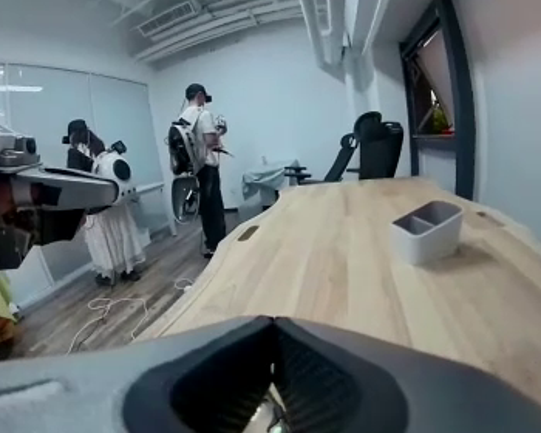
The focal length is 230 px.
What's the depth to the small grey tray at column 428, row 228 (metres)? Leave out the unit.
0.391
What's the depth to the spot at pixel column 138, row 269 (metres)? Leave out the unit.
2.344
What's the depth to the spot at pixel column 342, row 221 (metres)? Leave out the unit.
0.659
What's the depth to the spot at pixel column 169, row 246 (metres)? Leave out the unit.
2.931
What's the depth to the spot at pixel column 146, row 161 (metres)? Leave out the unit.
3.451
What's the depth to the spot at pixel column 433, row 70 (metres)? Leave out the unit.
1.426
